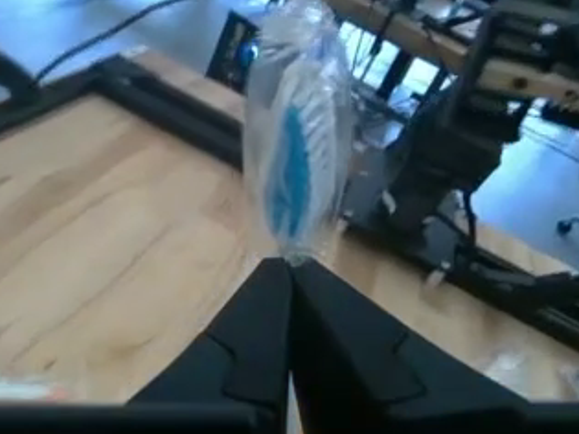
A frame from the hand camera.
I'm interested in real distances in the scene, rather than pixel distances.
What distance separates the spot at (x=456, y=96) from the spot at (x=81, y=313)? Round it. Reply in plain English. The 3D distance between the spot at (x=456, y=96) and the spot at (x=81, y=313) comes to 14 in.
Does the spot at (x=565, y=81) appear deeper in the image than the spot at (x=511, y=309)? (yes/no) No.
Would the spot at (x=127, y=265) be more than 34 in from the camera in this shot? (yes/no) No.
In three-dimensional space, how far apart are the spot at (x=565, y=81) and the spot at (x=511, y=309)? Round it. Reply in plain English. distance from the spot at (x=565, y=81) to the spot at (x=511, y=309) is roughly 17 in
